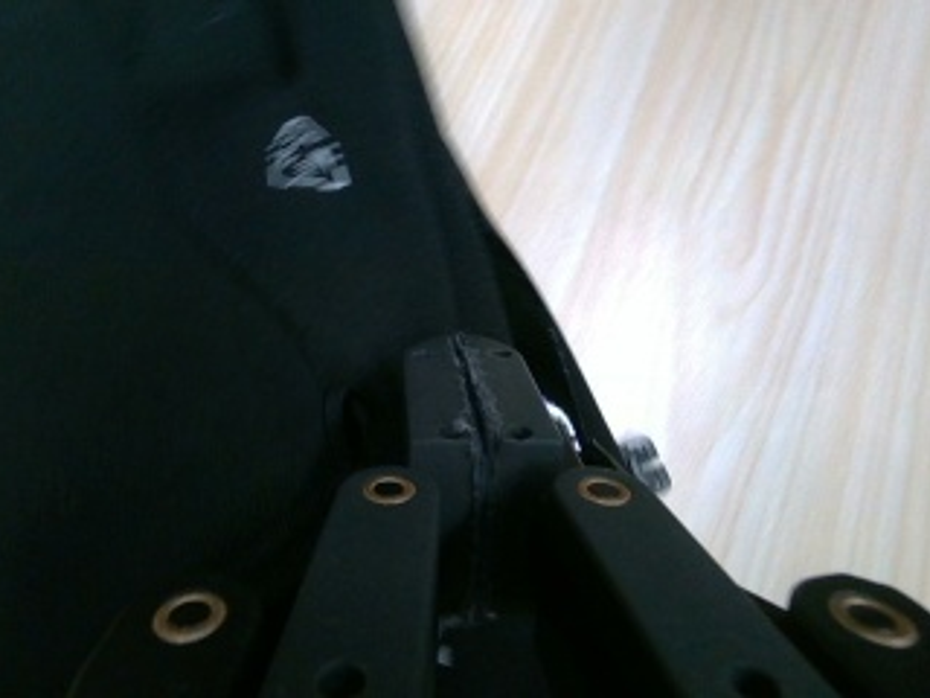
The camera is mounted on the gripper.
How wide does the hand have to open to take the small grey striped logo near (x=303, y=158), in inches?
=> 0.6 in
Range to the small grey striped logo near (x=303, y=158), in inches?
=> 5.0 in
